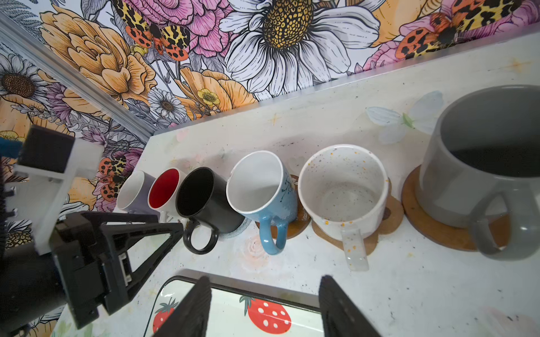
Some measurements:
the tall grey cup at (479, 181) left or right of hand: right
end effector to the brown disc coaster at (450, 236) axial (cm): 10
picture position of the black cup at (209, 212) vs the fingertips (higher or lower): higher
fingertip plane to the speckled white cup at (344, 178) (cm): 18
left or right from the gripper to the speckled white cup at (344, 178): right
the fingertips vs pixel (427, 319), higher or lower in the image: higher
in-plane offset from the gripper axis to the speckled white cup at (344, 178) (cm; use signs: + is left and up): (-12, -3)
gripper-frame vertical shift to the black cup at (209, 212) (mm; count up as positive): -84
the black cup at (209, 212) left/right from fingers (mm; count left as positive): 80
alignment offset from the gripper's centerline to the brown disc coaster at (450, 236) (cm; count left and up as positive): (-21, -6)
